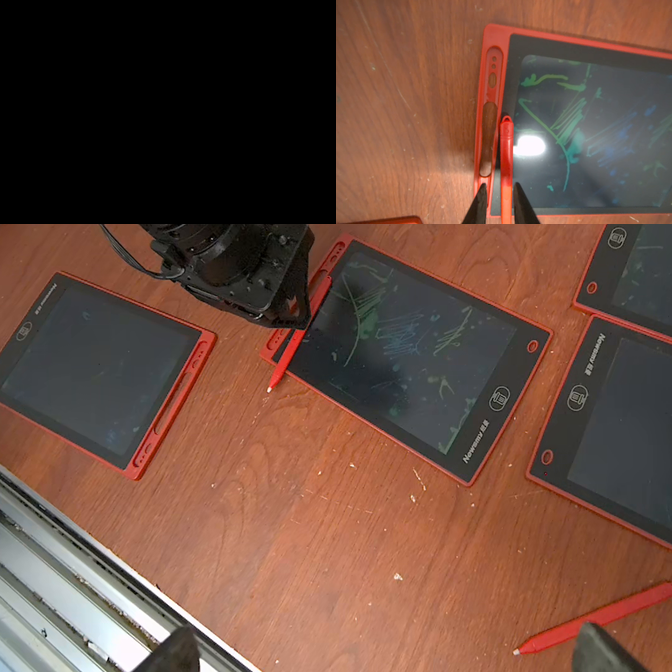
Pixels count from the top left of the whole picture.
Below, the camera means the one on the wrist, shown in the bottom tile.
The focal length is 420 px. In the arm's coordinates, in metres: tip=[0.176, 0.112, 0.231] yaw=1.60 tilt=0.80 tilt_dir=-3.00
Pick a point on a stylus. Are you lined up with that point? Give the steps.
Stylus: pixel (294, 346)
Spot straight below the gripper: (430, 597)
Gap right in the image ≈ -0.117 m
Gap up in the image ≈ 0.193 m
Image right, in the arm's axes = (cos(yaw), sin(yaw)) = (cos(1.60), sin(1.60)) = (-0.029, 1.000)
Image up, in the arm's axes = (-sin(yaw), cos(yaw)) = (-1.000, -0.029)
Move = gap right × image right + gap up × image up = -0.117 × (-0.029, 1.000) + 0.193 × (-1.000, -0.029) = (-0.190, -0.123) m
Goal = tip + move = (0.176, 0.112) + (-0.190, -0.123) = (-0.014, -0.011) m
Distance to move = √((-0.190)² + (-0.123)²) = 0.226 m
Lined up (within 0.02 m)? 0.226 ≥ 0.02, so no
